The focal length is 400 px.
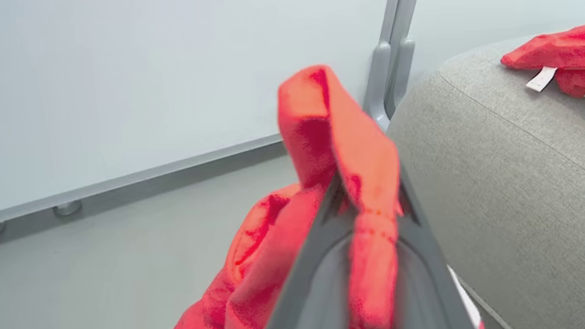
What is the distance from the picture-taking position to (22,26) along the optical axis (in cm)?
46.9

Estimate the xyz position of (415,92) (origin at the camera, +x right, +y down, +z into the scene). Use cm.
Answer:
(16.5, -9.6, 51.0)

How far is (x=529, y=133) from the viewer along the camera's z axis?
392mm

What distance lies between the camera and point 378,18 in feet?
2.333

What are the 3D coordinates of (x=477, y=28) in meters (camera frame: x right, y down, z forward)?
(0.436, -0.324, 0.872)

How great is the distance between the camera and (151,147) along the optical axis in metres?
0.652

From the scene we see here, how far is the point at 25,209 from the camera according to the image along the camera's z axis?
2.009 ft

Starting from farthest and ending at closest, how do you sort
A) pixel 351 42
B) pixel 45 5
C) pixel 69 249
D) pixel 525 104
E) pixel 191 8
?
1. pixel 351 42
2. pixel 69 249
3. pixel 191 8
4. pixel 45 5
5. pixel 525 104

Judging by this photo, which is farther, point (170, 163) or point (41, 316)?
point (170, 163)

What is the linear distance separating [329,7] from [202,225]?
0.415 metres

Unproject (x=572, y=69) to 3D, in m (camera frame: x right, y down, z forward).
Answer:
(0.301, -0.102, 0.381)

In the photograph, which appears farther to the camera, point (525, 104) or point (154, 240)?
point (154, 240)

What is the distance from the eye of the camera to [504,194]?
0.403 metres

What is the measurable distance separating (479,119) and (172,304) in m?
0.473

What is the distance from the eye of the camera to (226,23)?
58.0 centimetres

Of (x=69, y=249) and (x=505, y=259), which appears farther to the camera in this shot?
(x=69, y=249)

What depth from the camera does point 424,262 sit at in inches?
2.79

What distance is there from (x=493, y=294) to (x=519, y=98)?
0.234m

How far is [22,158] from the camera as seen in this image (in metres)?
0.563

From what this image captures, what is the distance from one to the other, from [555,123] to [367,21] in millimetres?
412

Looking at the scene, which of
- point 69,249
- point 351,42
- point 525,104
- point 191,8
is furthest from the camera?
point 351,42

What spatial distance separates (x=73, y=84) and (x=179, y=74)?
0.426 feet

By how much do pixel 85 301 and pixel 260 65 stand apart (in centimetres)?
41.5
